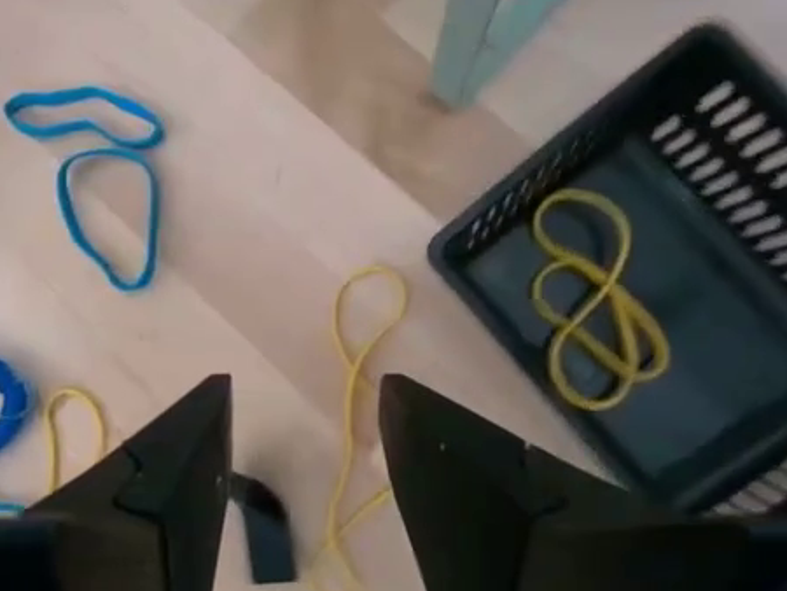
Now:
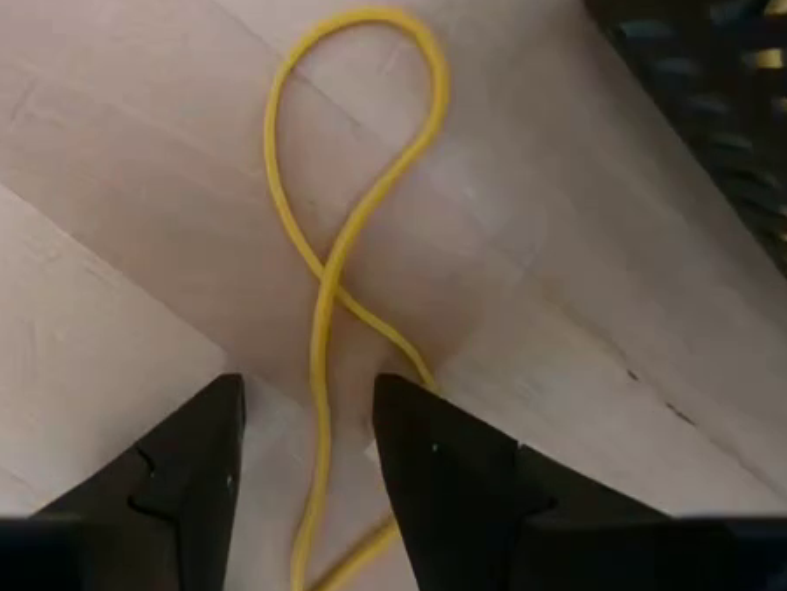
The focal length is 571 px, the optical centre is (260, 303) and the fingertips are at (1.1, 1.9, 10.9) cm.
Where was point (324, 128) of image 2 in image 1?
[356, 310]
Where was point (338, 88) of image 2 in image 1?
[363, 295]
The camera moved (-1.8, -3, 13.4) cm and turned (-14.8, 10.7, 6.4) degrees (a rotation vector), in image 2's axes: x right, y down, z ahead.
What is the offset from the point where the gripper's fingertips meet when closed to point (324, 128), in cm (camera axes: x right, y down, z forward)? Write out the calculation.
Match in image 1: (356, 310)
Lens distortion: small
Without the rotation = (356, 310) rotated by (14.8, -10.7, -6.4) degrees = (241, 155)
Parallax in x = 241 - 324 = -83 px
Pixels from centre = 241 - 260 = -19 px
Depth = (focal length * move right - pixels from centre * move ahead) / parallax = (571 * (-1.8) - (-19) * 13.4) / (-83) = (-1027.8 - (-254.6)) / (-83) = -773.2 / (-83) = 9.3 cm
Right of the camera = (x - centre x) * depth / focal length = (324 - 260) * 9.3 / 571 = 1.0 cm
Down from the camera = (y - centre y) * depth / focal length = (128 - 303) * 9.3 / 571 = -2.9 cm
From the fingertips = (right, down, depth) - fingertips = (1.0, -2.9, 9.3) - (1.1, 1.9, 10.9) = (-0.1, -4.8, -1.6) cm
Between the fingers? no
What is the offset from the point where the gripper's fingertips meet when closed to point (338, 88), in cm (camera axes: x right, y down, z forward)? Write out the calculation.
Match in image 1: (363, 295)
Lens distortion: small
Without the rotation = (363, 295) rotated by (14.8, -10.7, -6.4) degrees = (247, 139)
Parallax in x = 247 - 338 = -91 px
Pixels from centre = 247 - 260 = -13 px
Depth = (focal length * move right - pixels from centre * move ahead) / parallax = (571 * (-1.8) - (-13) * 13.4) / (-91) = (-1027.8 - (-174.2)) / (-91) = -853.6 / (-91) = 9.4 cm
Right of the camera = (x - centre x) * depth / focal length = (338 - 260) * 9.4 / 571 = 1.3 cm
Down from the camera = (y - centre y) * depth / focal length = (88 - 303) * 9.4 / 571 = -3.5 cm
From the fingertips = (right, down, depth) - fingertips = (1.3, -3.5, 9.4) - (1.1, 1.9, 10.9) = (0.2, -5.4, -1.5) cm
Between the fingers? no
